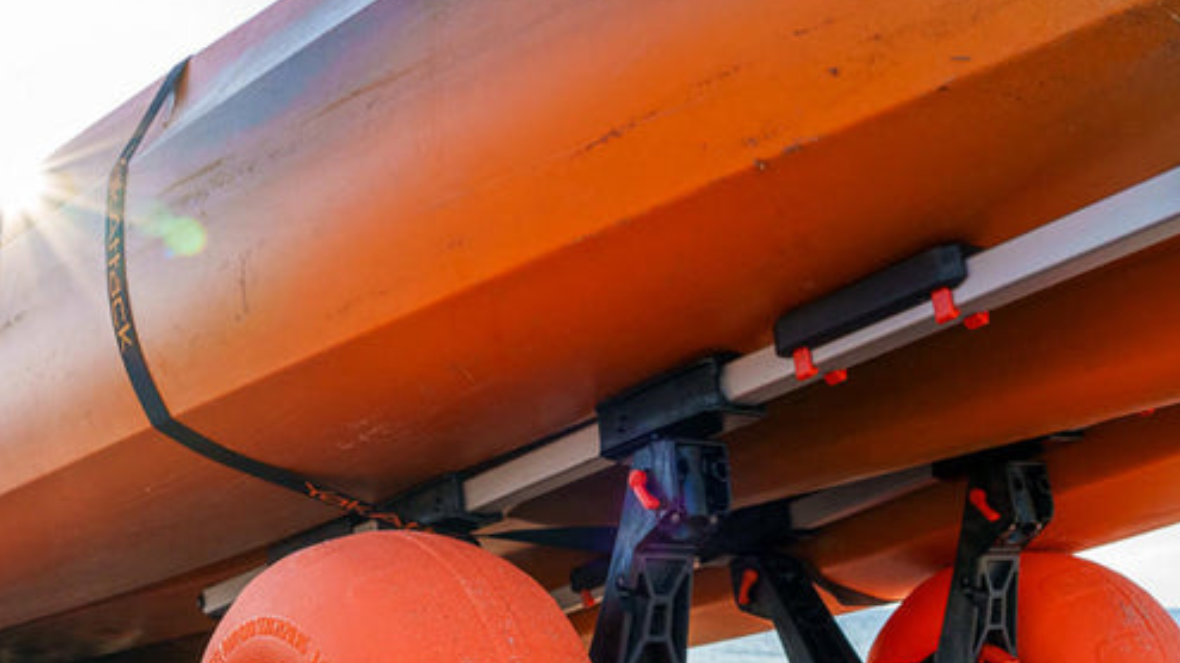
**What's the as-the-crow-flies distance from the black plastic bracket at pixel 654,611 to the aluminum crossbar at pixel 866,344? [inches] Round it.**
9 inches.

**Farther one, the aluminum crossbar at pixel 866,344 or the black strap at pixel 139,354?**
The black strap.

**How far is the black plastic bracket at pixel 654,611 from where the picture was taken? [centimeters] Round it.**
96 centimeters.

